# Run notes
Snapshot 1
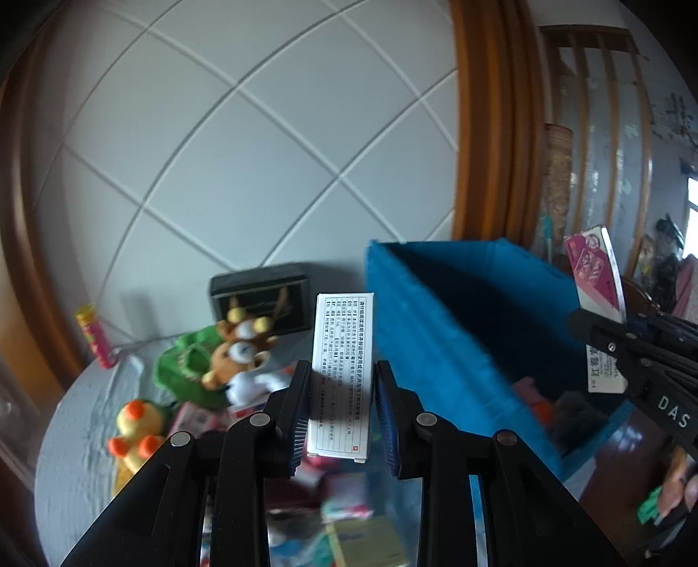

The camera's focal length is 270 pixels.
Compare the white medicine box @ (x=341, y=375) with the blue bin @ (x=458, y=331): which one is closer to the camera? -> the white medicine box
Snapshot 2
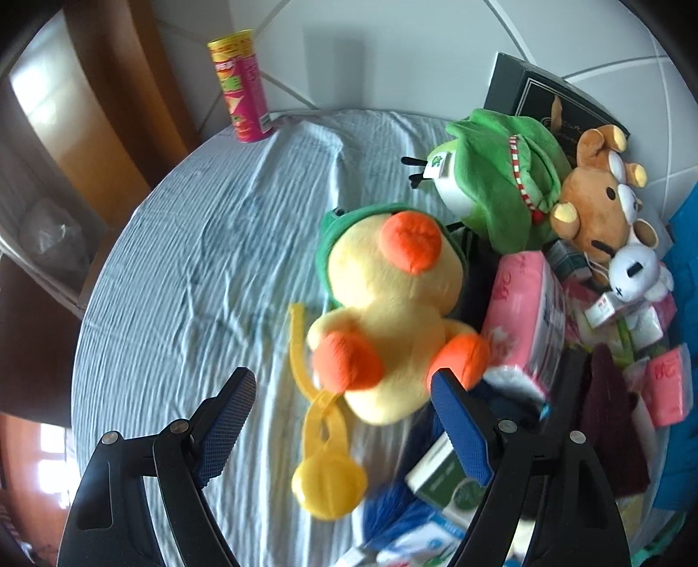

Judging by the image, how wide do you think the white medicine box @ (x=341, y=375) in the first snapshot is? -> 1.0 in
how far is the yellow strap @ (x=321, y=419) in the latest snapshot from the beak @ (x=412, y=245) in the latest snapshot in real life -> 5.7 in
